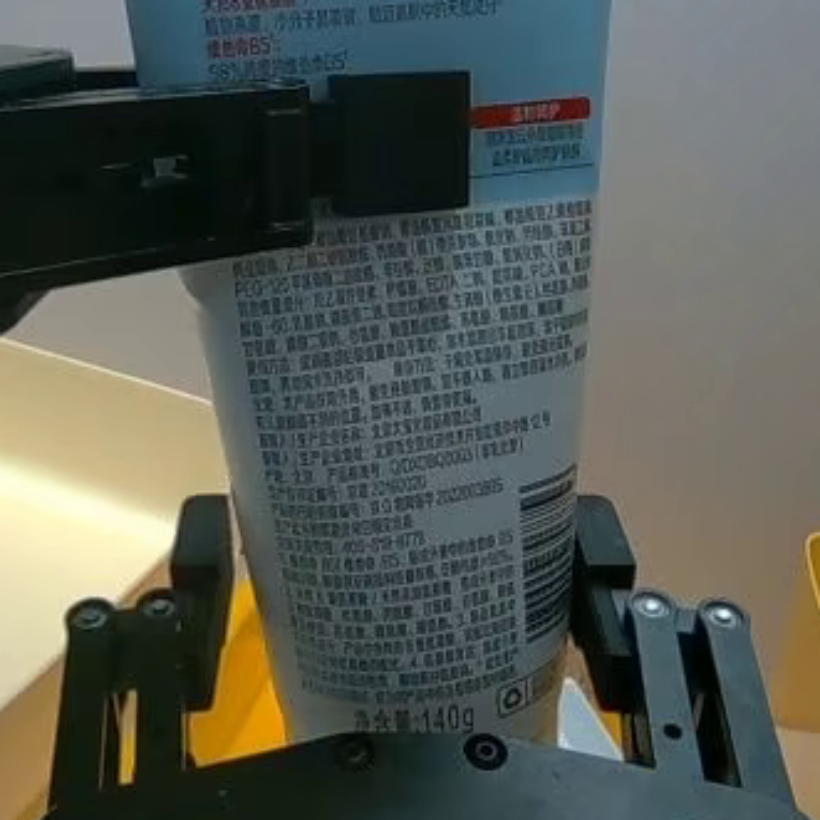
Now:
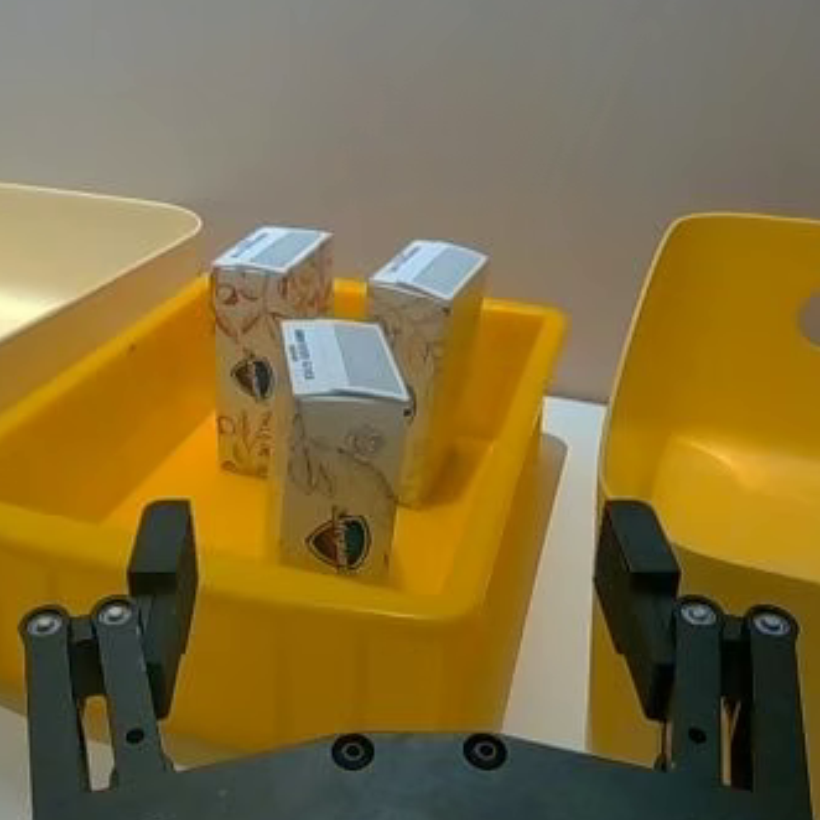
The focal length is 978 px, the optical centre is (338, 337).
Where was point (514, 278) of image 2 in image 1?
hidden
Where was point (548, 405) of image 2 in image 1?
hidden
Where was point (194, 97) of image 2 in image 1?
hidden
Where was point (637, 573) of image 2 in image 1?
on the gripper
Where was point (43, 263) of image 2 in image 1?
[64, 444]
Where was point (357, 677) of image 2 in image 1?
out of view
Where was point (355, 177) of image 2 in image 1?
hidden
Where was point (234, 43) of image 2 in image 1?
hidden
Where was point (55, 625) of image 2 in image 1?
on the gripper
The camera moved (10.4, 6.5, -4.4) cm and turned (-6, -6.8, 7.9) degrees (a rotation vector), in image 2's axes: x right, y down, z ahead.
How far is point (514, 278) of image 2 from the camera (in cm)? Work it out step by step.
Same point in image 1: hidden, so can't triangulate
Estimated depth ≈ 52.5 cm
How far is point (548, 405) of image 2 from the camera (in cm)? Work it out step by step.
Same point in image 1: hidden, so can't triangulate
Estimated depth ≈ 52.8 cm
